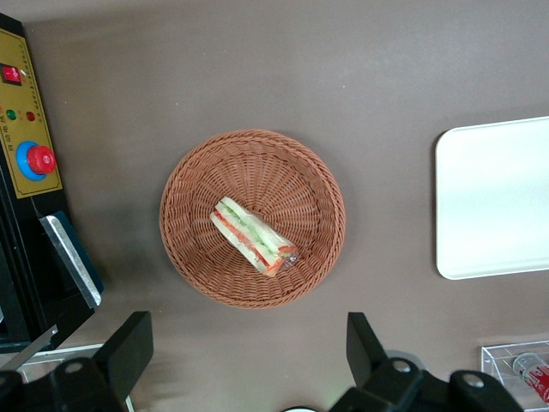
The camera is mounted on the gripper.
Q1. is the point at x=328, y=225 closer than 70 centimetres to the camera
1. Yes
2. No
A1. 1

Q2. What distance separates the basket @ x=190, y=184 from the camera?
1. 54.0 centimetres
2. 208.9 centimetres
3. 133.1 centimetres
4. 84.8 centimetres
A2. 1

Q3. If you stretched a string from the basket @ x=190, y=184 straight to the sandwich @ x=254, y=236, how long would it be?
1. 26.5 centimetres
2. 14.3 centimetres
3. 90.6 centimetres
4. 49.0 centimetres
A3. 2

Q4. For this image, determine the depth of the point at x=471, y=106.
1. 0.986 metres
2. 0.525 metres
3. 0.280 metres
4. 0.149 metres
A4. 2

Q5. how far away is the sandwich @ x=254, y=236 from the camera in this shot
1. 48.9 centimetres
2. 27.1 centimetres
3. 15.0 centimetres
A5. 1

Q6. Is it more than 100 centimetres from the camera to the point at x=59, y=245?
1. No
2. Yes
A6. 1

